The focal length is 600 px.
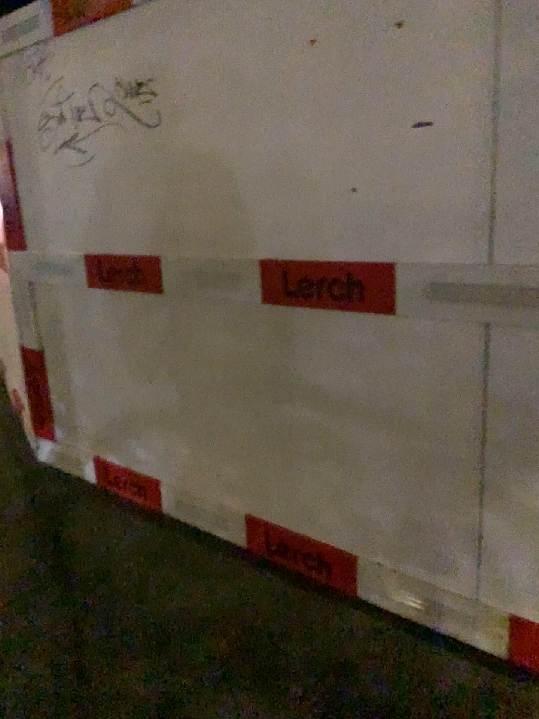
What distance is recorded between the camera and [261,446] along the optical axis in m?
2.22

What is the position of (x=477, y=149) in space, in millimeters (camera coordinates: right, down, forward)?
(514, -499, 1481)

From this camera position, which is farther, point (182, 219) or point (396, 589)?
point (182, 219)

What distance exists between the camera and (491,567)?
5.63 ft

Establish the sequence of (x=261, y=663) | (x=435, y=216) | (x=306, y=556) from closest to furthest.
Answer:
(x=435, y=216)
(x=261, y=663)
(x=306, y=556)

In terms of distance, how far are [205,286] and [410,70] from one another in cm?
101

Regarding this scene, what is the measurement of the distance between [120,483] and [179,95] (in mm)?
1721

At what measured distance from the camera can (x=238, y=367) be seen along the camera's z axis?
2.20 metres

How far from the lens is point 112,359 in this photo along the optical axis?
2.69m

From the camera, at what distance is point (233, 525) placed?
2389 mm

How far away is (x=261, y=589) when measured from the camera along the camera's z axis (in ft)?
6.96

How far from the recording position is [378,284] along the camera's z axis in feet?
5.64

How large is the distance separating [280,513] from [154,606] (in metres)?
0.54

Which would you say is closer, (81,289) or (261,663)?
(261,663)

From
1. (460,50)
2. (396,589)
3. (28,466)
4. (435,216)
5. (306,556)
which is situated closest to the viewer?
(460,50)

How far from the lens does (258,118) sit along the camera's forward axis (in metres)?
1.88

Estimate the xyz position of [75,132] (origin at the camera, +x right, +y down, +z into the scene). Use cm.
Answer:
(-80, -91, 250)

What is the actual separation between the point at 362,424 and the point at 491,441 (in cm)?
41

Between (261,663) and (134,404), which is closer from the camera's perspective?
(261,663)

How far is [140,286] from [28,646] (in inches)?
52.4

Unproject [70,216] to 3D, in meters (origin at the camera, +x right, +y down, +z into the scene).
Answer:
(-0.87, -0.60, 2.66)

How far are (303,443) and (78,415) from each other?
142 cm

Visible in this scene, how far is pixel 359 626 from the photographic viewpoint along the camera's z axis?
1.90m
